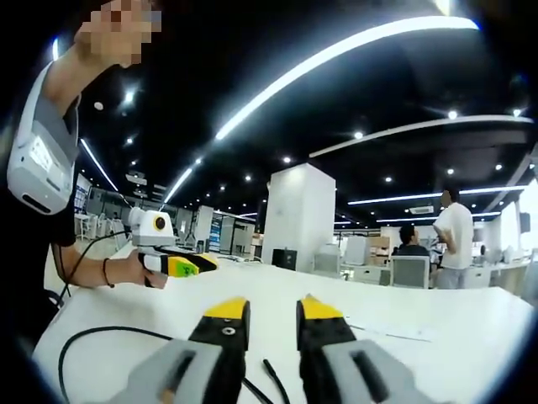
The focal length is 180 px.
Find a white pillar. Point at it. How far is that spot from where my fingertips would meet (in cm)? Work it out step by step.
Where the fingertips would meet: pixel (286, 286), depth: about 12.8 cm
White pillar: pixel (299, 219), depth: about 299.0 cm
Ahead = object depth - fingertip depth = 299.0 - 12.8 = 286.2 cm
Right of the fingertips: about 46.9 cm
Down from the fingertips: about 2.7 cm
Distance = sqrt(ahead^2 + right^2 + down^2) = sqrt(286.2^2 + 46.9^2 + 2.7^2) = 290.0 cm
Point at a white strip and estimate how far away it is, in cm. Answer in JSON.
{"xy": [230, 125], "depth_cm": 226.4}
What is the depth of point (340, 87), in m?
1.685
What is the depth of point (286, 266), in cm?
271.4
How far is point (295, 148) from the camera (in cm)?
310.6
